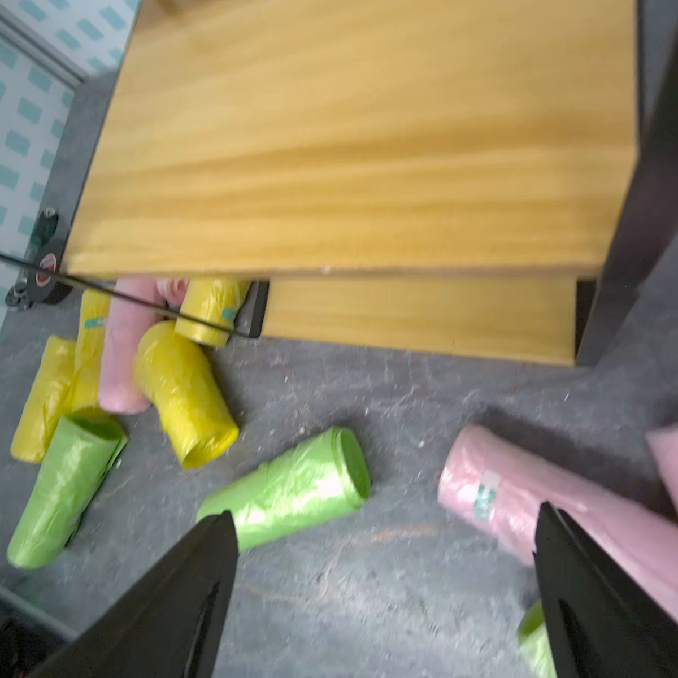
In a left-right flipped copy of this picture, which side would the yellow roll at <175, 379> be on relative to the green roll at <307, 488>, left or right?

right

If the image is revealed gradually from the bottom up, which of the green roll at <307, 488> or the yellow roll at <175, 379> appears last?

the yellow roll

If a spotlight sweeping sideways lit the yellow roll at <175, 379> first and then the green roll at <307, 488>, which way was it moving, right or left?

right

